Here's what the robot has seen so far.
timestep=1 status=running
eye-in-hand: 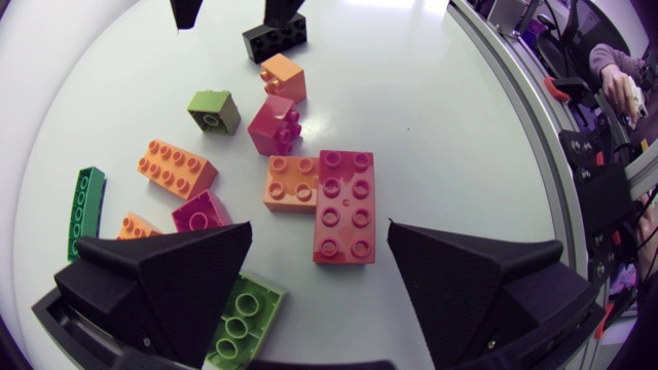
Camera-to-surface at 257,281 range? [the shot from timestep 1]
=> 11.0 centimeters
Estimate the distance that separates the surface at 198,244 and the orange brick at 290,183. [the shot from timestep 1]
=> 7.7 centimeters
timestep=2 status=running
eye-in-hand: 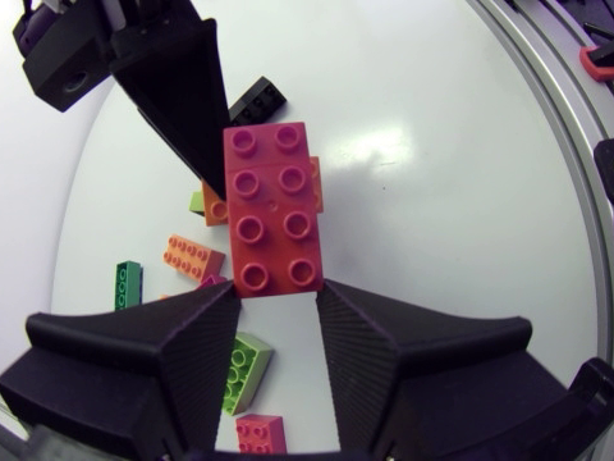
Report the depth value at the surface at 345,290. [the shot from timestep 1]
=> 12.6 centimeters
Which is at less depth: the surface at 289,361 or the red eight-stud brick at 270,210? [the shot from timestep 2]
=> The red eight-stud brick at 270,210
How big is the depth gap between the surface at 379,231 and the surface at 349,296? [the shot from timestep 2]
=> 12.1 centimeters
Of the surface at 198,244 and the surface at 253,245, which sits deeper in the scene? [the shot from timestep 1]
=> The surface at 253,245
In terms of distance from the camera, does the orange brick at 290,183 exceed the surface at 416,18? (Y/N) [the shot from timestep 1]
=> N
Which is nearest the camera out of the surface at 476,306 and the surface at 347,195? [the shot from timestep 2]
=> The surface at 476,306
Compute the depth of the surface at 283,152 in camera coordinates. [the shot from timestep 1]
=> 15.5 centimeters
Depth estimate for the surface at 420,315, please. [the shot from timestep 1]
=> 7.2 centimeters
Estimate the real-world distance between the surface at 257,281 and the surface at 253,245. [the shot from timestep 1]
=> 3.3 centimeters
